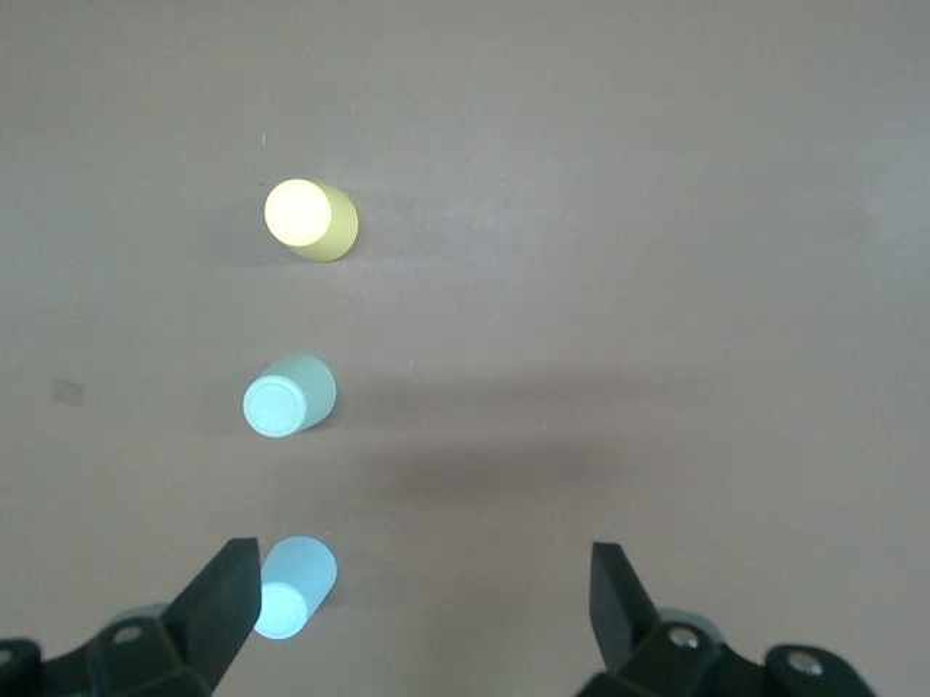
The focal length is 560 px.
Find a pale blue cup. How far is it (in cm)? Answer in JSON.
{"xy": [292, 398], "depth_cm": 49.0}
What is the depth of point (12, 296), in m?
0.558
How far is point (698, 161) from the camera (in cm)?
55.6
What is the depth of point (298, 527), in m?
0.590
